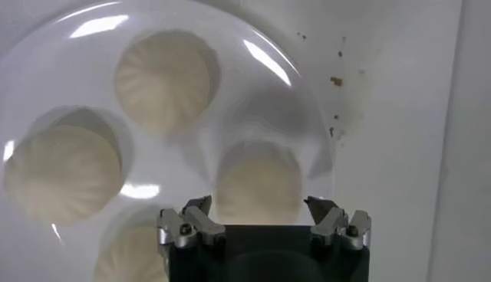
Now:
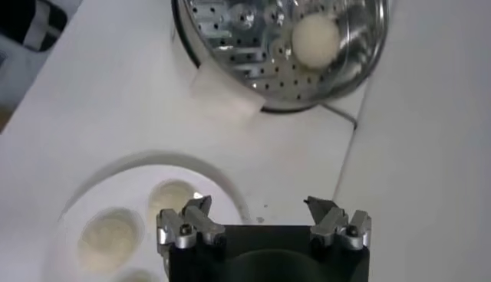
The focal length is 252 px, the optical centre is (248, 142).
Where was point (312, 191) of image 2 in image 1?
[410, 25]
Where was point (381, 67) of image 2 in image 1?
out of view
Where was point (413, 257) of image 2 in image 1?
out of view
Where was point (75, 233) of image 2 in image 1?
out of view
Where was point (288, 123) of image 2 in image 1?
out of view
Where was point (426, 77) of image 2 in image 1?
out of view
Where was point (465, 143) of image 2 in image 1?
out of view
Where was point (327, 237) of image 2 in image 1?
on the gripper
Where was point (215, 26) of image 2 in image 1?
out of view
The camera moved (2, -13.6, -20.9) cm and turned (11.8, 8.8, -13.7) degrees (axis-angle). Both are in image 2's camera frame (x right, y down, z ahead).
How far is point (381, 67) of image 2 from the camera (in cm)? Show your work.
Match in image 1: out of view, so can't triangulate
Estimated depth ~ 60.5 cm
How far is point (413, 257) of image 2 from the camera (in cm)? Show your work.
Match in image 1: out of view, so can't triangulate
Estimated depth ~ 37.1 cm
